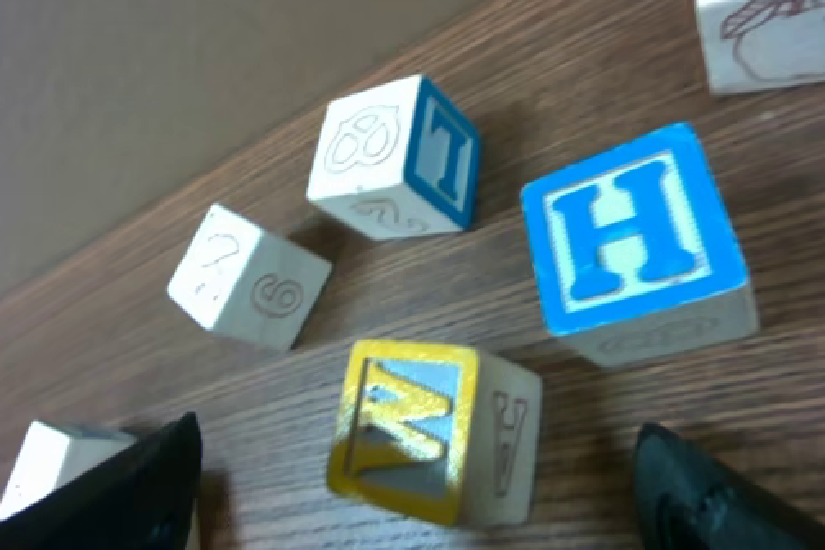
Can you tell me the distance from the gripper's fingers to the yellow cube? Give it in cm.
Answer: Estimated at 0.4 cm.
